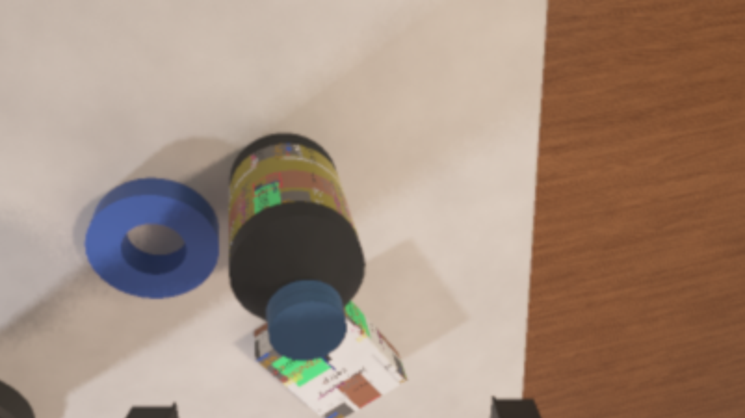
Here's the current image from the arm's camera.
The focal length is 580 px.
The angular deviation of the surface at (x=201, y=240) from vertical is 90°.
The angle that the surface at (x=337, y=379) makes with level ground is 0°.
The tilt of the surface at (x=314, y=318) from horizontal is 0°.
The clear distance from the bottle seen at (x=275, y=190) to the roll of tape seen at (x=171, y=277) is 1.2 centimeters.
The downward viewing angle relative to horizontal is 58°.
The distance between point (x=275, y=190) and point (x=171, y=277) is 10.2 centimeters.
